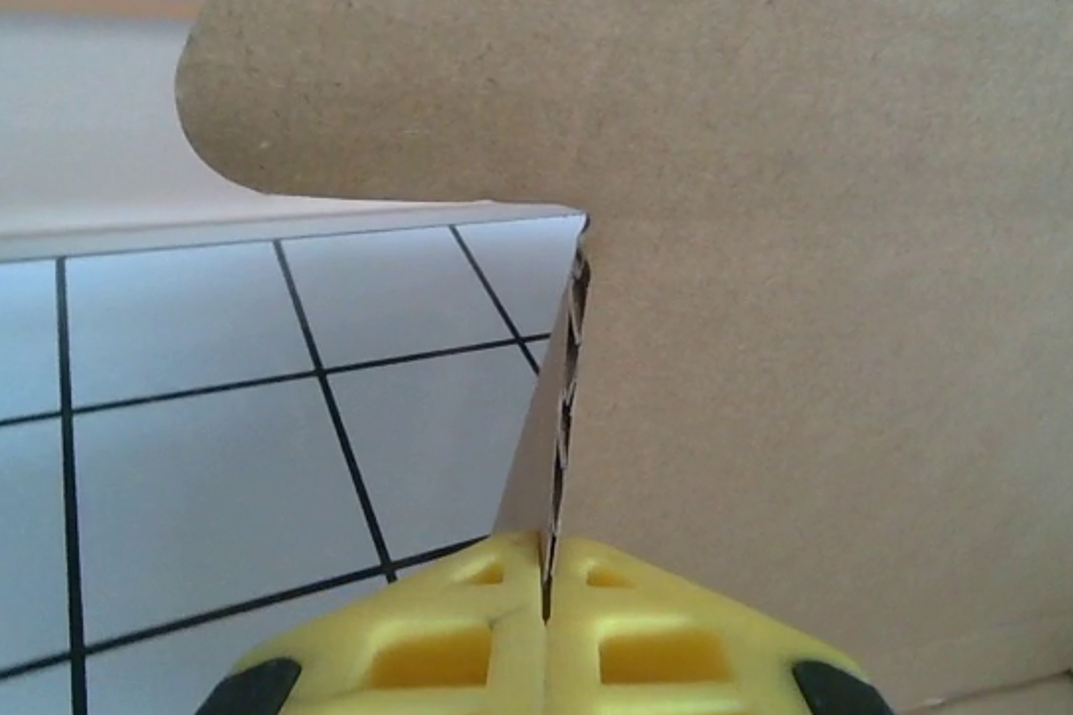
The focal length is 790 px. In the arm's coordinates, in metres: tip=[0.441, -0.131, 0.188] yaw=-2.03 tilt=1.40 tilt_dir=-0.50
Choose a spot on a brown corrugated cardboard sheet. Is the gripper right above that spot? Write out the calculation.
Brown corrugated cardboard sheet: pixel (832, 60)
Going straight down, the gripper lands: below the picture
Offset right in the picture ~ 0.025 m
Offset up in the picture ~ 0.038 m
Picture right, in the arm's axes = (cos(yaw), sin(yaw)) = (cos(-2.03), sin(-2.03)) = (-0.443, -0.896)
Picture up, in the arm's axes = (-sin(yaw), cos(yaw)) = (0.896, -0.443)
Move = offset right * picture right + offset up * picture up = 0.025 * (-0.443, -0.896) + 0.038 * (0.896, -0.443) = (0.023, -0.039) m
Target = tip + move = (0.441, -0.131) + (0.023, -0.039) = (0.464, -0.170) m
Distance to move = sqrt(0.023**2 + (-0.039)**2) = 0.045 m
Lined up (within 0.02 m)? 0.045 >= 0.02, so no
